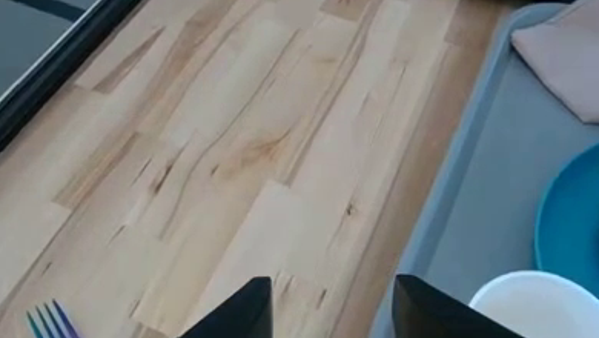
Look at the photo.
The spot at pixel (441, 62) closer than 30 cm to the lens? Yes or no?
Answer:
no
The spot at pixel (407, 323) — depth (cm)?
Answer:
9.3 cm
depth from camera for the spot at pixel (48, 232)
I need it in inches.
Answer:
15.2 in
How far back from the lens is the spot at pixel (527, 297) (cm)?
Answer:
25.4 cm
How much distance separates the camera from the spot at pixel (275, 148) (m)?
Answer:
0.435 m
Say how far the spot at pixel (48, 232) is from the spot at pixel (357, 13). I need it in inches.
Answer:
14.5 in
